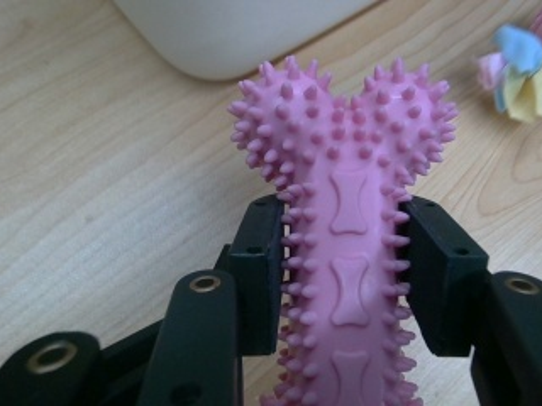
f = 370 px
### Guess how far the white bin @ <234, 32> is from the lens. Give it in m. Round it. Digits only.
0.16

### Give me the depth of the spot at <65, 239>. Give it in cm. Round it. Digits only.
17

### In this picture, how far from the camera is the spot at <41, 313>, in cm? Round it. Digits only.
16

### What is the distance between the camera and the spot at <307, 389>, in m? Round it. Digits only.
0.07

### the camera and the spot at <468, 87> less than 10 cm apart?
No

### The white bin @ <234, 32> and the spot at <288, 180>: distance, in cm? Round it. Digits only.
10

